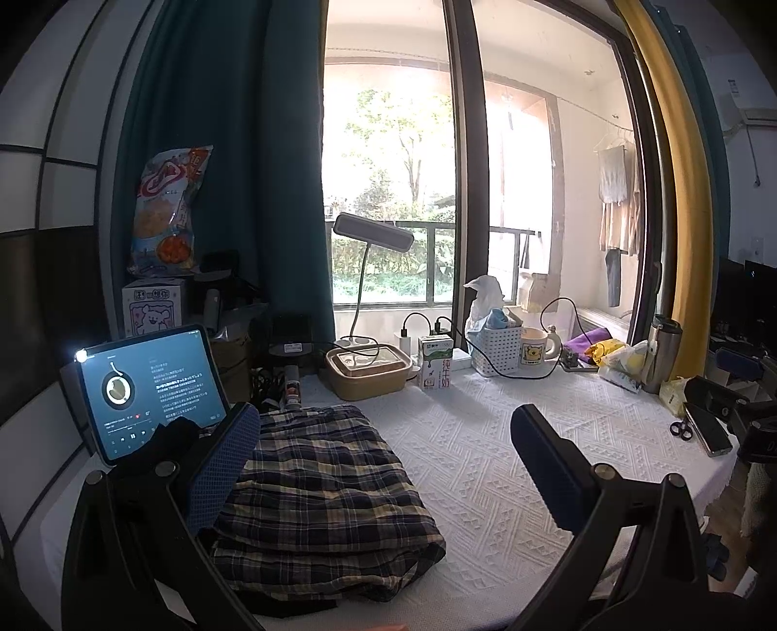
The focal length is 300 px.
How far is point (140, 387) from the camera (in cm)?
32.0
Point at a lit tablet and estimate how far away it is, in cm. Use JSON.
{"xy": [151, 389], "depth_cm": 33.4}
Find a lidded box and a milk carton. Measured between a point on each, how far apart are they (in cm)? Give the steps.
Lidded box: pixel (367, 372), depth ~ 55.0 cm
Milk carton: pixel (436, 362), depth ~ 58.3 cm
Difference in the image plane ~ 13.5 cm
Depth difference = 58.3 - 55.0 = 3.3 cm
Straight-line distance = sqrt(difference in the image plane**2 + depth difference**2) = sqrt(13.5**2 + 3.3**2) = 13.9 cm
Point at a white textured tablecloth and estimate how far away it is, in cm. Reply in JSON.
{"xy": [486, 461], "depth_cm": 37.9}
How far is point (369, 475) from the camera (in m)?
0.326
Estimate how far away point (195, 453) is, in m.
0.068
